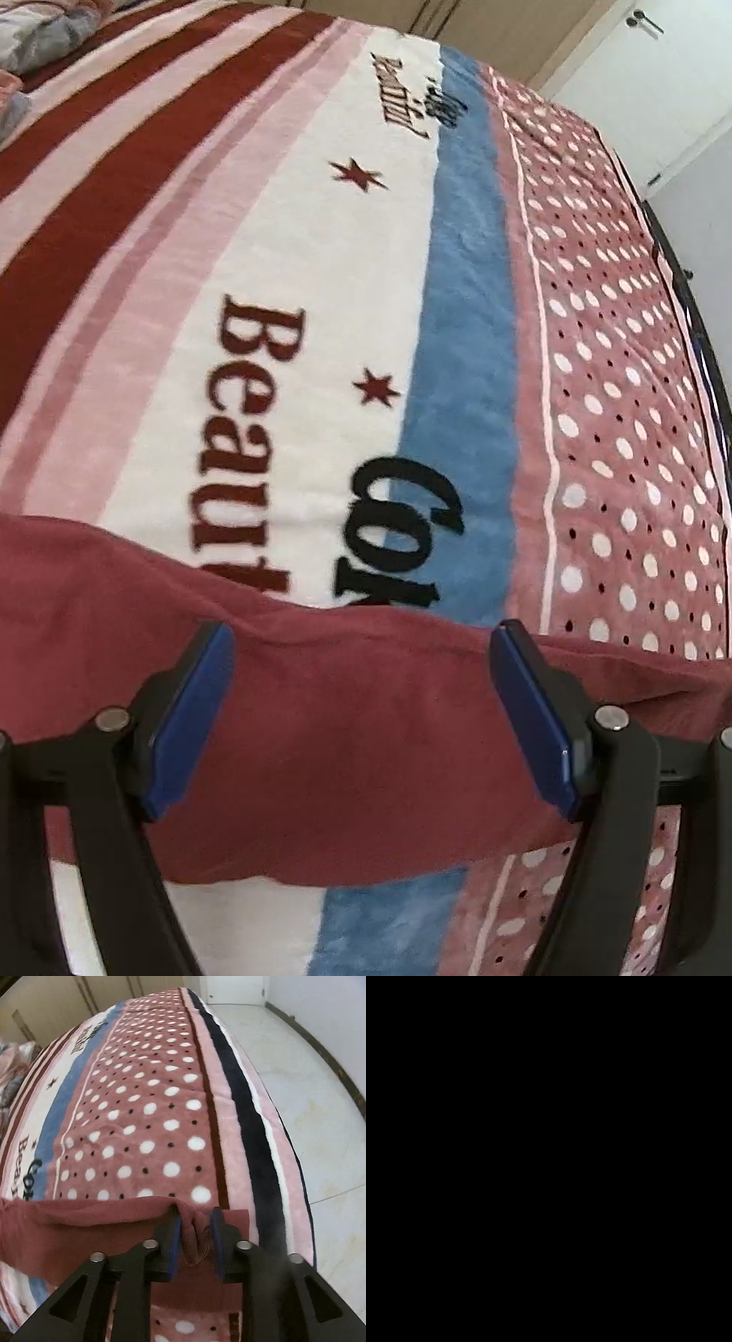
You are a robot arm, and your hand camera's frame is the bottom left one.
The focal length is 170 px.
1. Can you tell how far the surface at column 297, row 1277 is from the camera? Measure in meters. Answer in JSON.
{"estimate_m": 0.046}
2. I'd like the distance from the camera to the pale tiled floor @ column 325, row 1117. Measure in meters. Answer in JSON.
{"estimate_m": 0.745}
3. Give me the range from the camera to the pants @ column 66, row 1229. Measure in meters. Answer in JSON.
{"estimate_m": 0.170}
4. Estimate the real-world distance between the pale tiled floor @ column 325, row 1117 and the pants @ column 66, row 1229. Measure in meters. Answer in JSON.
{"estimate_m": 1.191}
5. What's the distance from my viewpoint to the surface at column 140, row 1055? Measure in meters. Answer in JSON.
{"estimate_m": 0.309}
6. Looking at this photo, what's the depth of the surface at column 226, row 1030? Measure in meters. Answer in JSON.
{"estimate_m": 0.332}
